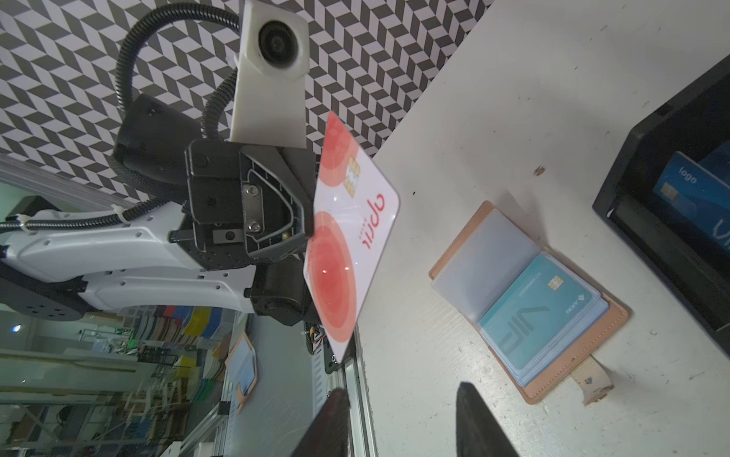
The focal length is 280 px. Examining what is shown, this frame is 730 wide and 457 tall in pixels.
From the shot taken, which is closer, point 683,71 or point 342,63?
point 683,71

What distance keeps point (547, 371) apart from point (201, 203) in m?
0.278

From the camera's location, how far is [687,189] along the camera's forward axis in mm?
171

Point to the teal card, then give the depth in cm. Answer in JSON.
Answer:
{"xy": [536, 310], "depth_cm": 23.8}

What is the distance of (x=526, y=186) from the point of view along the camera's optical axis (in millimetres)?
293

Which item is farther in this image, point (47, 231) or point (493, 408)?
point (47, 231)

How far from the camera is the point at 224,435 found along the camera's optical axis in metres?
0.641

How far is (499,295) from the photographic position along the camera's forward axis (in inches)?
10.59

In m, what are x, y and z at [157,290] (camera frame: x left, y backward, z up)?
(0.282, -0.394, -0.080)

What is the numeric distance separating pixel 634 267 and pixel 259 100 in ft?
0.948

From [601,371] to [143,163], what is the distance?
0.371m

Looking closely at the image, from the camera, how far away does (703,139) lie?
0.567 ft

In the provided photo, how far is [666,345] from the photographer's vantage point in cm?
17.3

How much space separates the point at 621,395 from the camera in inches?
7.09

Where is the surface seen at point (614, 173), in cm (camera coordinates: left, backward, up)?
(-18.0, -19.4, 3.7)

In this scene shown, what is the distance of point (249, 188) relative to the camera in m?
0.176

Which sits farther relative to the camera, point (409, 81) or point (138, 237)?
point (409, 81)

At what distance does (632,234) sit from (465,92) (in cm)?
31.5
